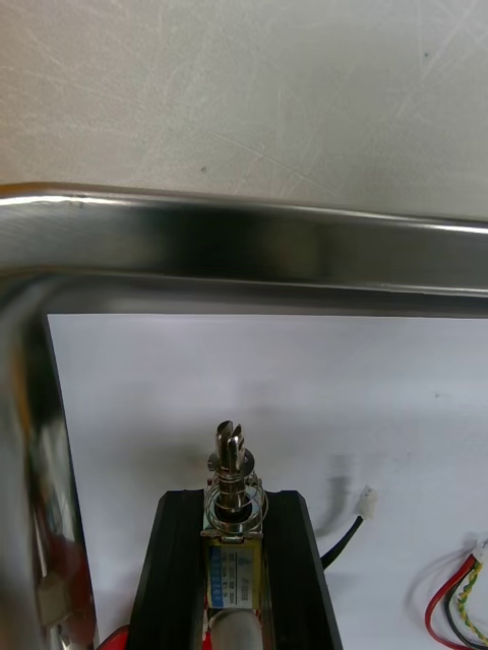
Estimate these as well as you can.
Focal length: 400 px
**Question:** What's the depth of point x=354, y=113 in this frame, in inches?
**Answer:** I'd estimate 3.2 inches.

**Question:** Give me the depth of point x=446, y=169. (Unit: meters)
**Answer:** Somewhere near 0.089 meters.

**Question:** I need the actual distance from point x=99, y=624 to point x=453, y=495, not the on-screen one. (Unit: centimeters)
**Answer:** Straight line: 12.8 centimeters.

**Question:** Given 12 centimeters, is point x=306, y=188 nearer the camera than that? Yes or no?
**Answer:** yes

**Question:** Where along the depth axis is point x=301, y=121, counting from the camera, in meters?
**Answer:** About 0.082 meters from the camera.

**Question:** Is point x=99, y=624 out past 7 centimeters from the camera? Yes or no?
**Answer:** yes

